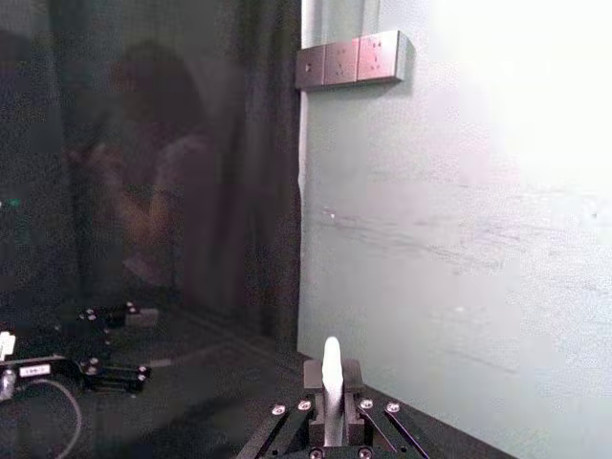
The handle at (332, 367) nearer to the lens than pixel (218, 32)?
Yes

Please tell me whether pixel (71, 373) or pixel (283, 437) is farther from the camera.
pixel (71, 373)

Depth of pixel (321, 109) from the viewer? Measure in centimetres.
88.9

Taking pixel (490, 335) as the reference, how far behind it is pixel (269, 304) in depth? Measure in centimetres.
26.1

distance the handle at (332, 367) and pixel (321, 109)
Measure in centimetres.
81.6

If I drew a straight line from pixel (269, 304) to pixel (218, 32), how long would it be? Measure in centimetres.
63.8

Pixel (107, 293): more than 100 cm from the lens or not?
No

